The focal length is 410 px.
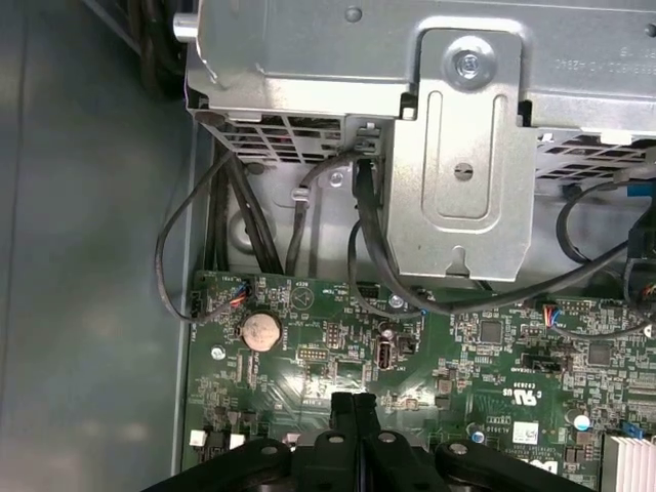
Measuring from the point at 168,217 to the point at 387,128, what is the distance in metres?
0.110

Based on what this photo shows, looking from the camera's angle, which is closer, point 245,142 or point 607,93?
point 607,93

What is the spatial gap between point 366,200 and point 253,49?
0.210 ft

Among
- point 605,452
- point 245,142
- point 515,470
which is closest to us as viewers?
point 515,470

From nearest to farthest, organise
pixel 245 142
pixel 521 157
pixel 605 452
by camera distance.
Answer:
pixel 521 157, pixel 245 142, pixel 605 452

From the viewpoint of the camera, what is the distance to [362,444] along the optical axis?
11.1cm

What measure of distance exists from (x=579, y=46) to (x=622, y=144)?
38 millimetres

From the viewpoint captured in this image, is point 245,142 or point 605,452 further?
point 605,452

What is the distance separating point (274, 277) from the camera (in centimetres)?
22.1

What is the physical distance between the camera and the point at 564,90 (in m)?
0.136

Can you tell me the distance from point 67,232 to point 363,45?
112 mm

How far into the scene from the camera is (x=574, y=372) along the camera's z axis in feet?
0.706

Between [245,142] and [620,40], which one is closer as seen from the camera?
[620,40]

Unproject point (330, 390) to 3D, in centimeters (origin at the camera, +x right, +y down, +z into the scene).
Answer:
(0.3, 7.5, 21.9)

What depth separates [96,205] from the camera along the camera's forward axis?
0.133 metres

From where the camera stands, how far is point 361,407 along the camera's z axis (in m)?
0.135

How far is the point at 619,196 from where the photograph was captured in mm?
229

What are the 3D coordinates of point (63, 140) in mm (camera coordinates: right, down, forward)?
(-74, -31, 114)

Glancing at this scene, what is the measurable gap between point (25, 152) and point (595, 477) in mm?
287

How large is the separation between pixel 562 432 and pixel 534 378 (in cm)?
3.2

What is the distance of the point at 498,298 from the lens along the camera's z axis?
0.685ft

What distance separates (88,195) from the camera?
12.8 cm

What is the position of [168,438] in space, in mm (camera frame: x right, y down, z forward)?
(-81, 97, 209)
